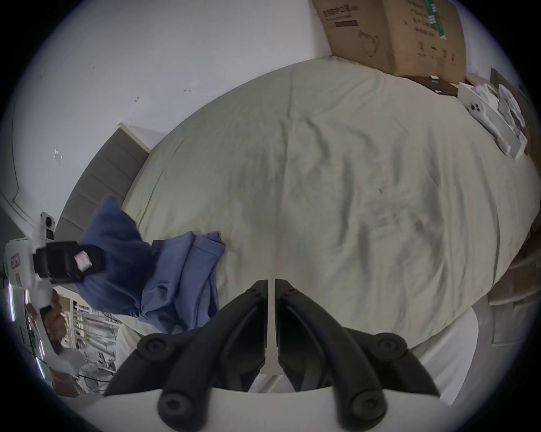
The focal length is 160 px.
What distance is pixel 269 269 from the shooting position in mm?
183

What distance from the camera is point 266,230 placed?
8.24 inches

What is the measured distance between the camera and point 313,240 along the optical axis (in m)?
0.178

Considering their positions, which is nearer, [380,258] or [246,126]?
[380,258]

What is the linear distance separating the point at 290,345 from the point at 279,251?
0.407 feet

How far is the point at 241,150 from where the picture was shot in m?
0.329

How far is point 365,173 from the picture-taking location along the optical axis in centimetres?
18.8

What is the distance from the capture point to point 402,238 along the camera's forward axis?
13.5 centimetres

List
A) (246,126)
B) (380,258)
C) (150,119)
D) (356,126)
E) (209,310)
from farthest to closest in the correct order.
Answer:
(150,119), (246,126), (356,126), (209,310), (380,258)

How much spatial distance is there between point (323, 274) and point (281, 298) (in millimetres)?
92

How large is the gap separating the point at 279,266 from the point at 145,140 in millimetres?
1439

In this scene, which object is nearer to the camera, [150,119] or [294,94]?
[294,94]

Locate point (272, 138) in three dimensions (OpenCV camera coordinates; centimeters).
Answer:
(0.4, -16.0, 30.4)

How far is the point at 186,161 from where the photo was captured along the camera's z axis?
43.6cm

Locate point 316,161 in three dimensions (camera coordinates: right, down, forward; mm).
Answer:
(70, -83, 229)

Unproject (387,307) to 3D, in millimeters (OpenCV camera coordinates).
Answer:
(115, 90, 113)

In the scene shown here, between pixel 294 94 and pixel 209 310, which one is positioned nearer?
pixel 209 310

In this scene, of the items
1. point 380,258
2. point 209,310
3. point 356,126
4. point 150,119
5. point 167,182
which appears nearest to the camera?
point 380,258

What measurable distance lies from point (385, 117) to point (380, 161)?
0.133m

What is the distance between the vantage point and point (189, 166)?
0.410m

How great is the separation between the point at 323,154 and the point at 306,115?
14.4 centimetres

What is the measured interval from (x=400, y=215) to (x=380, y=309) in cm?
10.6

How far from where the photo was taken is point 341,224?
17.3 cm
